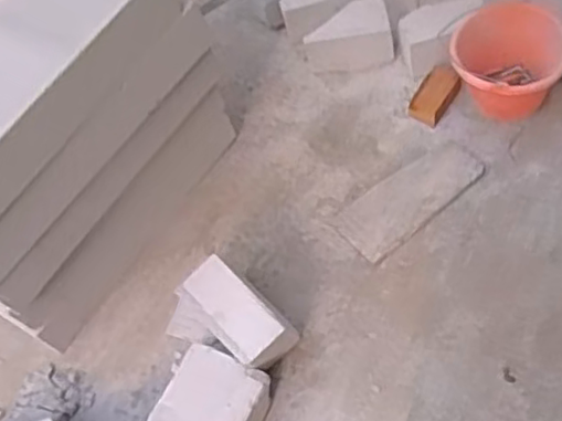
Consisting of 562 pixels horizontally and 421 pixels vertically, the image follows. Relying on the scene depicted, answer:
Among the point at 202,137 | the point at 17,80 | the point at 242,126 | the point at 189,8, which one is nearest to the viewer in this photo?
the point at 17,80

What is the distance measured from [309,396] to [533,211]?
621 millimetres

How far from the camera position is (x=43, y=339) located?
5.009 ft

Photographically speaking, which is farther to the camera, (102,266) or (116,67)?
(102,266)

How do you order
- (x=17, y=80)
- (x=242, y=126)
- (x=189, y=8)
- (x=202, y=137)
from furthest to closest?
(x=242, y=126)
(x=202, y=137)
(x=189, y=8)
(x=17, y=80)

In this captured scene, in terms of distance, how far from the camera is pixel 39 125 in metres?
1.241

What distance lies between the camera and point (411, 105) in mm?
1735

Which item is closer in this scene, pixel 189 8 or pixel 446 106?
pixel 189 8

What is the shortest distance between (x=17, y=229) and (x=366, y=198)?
0.697 meters

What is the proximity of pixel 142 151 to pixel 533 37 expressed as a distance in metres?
0.886

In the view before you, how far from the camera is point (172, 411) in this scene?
54.05 inches

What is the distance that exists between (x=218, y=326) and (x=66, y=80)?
47.5 centimetres

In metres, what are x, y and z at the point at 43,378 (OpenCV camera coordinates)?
(-0.471, 0.343, 1.544)

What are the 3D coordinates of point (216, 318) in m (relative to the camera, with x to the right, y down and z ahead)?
(-0.114, 0.199, 1.353)

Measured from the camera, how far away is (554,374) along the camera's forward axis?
1324 mm

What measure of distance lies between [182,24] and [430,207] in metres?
0.608

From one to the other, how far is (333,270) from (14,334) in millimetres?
694

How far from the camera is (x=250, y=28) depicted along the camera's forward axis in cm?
194.9

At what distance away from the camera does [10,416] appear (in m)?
1.507

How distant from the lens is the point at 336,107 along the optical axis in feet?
5.879

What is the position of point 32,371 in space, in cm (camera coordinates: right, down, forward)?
(-49.9, 33.4, 157.0)

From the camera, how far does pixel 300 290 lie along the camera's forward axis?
155.4cm
